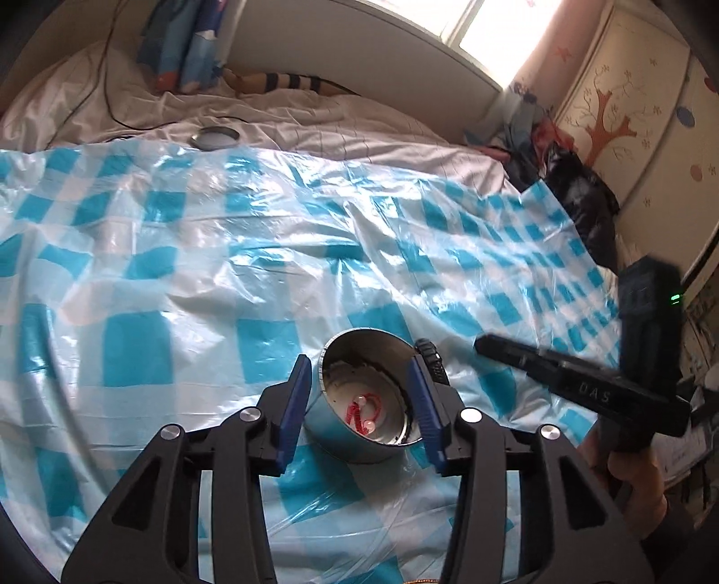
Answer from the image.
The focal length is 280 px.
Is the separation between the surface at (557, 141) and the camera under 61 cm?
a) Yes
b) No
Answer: b) No
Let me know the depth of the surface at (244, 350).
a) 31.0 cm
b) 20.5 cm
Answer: b) 20.5 cm
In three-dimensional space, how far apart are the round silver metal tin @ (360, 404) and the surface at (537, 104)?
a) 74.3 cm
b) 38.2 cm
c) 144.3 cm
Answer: c) 144.3 cm
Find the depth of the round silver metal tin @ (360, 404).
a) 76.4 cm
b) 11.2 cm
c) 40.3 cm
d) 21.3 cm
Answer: d) 21.3 cm
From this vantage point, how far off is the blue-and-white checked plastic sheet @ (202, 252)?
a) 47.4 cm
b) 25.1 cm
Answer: b) 25.1 cm
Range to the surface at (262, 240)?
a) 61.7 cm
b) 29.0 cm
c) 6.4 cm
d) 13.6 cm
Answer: b) 29.0 cm
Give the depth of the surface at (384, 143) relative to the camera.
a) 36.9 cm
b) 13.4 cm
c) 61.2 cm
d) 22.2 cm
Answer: c) 61.2 cm
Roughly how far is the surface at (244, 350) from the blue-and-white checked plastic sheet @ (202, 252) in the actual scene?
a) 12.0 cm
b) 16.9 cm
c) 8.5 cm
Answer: a) 12.0 cm
